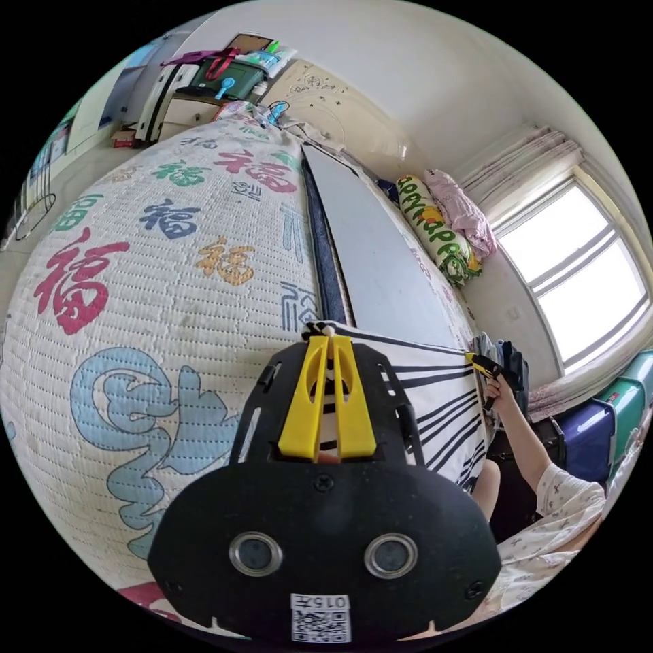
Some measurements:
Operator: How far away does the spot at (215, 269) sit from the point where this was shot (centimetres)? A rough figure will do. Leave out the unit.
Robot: 20
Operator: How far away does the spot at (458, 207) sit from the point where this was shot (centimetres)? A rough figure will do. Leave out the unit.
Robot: 115
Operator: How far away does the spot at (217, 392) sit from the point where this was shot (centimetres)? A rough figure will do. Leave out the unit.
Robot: 16
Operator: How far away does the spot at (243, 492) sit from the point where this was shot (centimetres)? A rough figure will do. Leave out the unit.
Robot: 4
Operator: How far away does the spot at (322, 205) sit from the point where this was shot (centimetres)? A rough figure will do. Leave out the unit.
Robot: 45
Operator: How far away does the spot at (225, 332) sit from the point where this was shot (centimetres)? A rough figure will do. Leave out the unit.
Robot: 19
